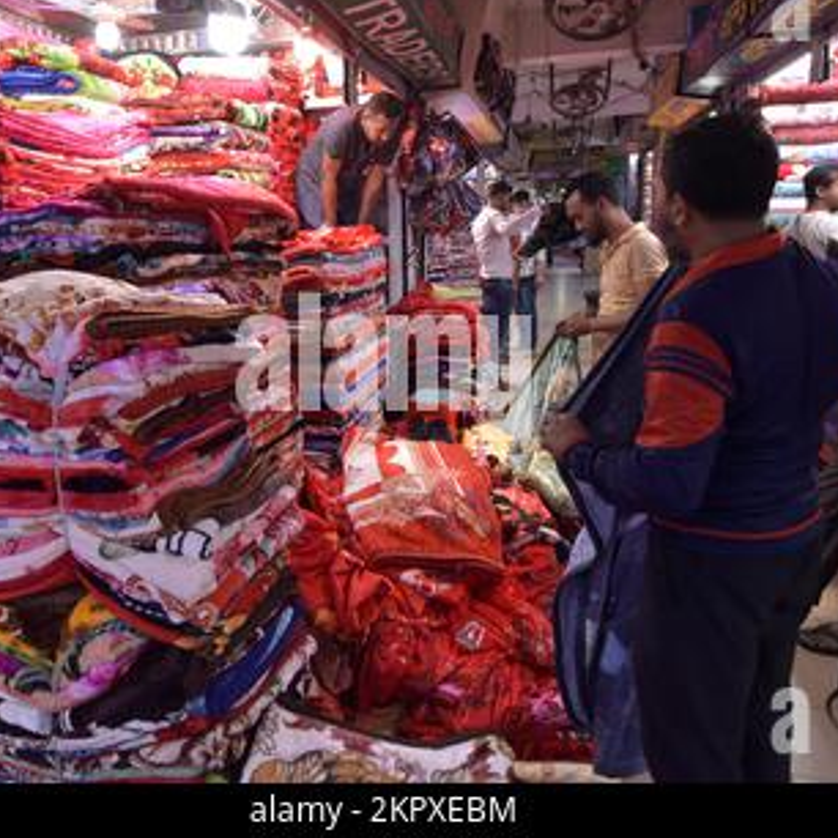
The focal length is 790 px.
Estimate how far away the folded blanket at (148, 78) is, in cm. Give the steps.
Edge pixels: (124, 72), (179, 72)
Real span ≈ 26.8 cm
Apparent span = 179 - 124 = 55 px
Depth = focal length · real span / apparent span = 790 · 26.8 / 55 = 384.9 cm
